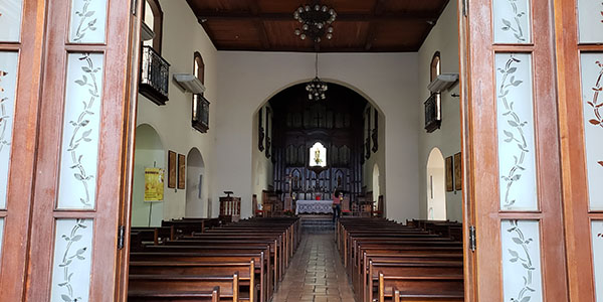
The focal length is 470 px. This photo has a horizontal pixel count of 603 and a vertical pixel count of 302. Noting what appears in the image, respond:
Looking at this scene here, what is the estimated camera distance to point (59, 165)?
254 centimetres

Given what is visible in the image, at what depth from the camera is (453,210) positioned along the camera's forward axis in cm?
1109

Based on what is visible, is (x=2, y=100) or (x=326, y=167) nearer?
(x=2, y=100)

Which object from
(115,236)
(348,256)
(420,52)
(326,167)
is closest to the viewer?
(115,236)

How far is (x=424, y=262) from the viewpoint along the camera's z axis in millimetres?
4371

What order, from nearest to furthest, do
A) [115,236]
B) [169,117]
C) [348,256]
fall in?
[115,236]
[348,256]
[169,117]

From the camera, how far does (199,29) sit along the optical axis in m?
12.8

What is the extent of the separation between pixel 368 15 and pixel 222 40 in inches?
183

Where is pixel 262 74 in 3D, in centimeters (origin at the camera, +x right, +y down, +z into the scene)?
(-124, -243, 1502)

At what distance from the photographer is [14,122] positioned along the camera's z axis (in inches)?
98.8

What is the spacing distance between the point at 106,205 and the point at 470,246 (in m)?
1.97

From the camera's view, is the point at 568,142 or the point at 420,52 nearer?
the point at 568,142

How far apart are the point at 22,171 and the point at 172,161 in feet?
27.5

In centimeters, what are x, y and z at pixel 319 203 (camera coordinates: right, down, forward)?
(76, 227, 2017)

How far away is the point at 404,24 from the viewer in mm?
12836

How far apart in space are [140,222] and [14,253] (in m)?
8.25

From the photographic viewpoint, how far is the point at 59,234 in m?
2.49

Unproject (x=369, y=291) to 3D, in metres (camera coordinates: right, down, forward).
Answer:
(0.65, 1.33, 4.46)

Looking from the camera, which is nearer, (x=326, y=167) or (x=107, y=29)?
(x=107, y=29)

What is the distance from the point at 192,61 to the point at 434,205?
26.1ft

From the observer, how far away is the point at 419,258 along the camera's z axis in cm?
469

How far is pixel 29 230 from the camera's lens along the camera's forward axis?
245 cm

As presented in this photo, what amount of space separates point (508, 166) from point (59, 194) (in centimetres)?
244
